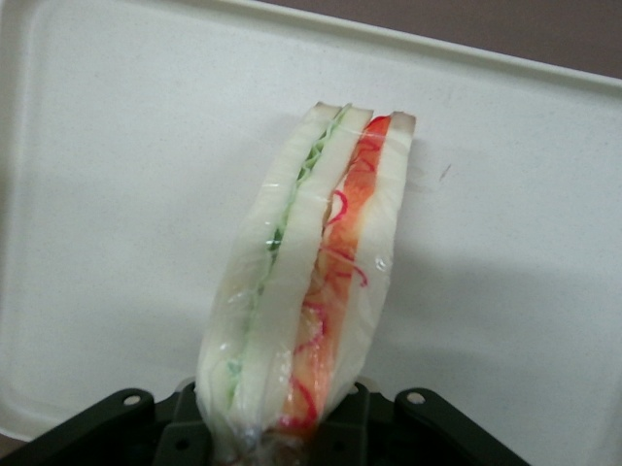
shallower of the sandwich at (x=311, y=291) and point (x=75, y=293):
The sandwich at (x=311, y=291).
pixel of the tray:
(x=117, y=175)
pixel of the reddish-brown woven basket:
Not in this picture.
